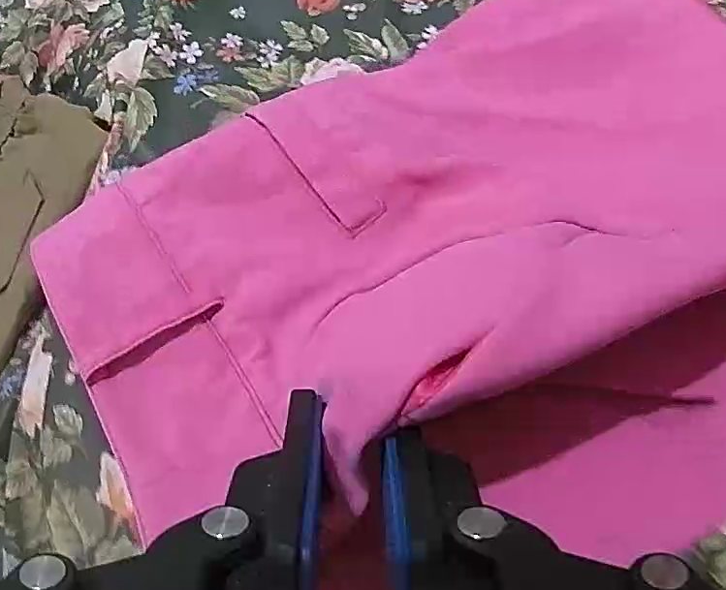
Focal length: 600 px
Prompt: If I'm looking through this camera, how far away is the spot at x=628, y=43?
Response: around 22.3 centimetres

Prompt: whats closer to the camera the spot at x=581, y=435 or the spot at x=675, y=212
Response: the spot at x=581, y=435

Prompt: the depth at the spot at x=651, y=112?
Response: around 19.9 centimetres

